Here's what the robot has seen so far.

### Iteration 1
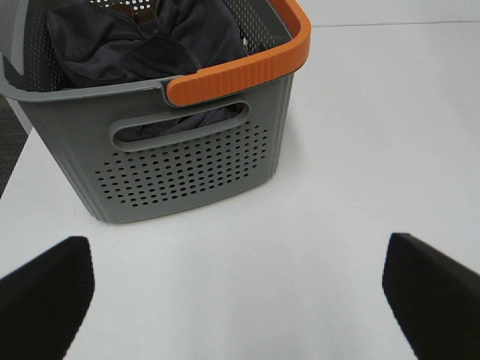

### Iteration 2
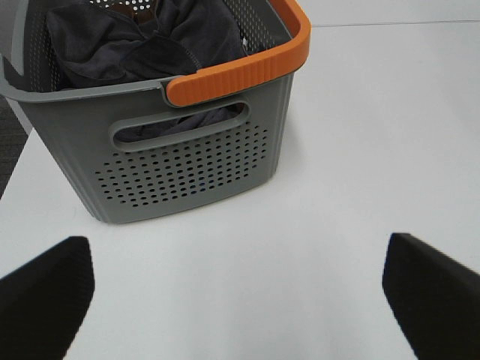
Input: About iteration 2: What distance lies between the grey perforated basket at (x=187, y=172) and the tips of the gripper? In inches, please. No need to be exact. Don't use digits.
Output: Ten inches.
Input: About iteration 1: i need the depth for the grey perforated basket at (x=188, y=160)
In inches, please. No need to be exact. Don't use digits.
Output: Fourteen inches.
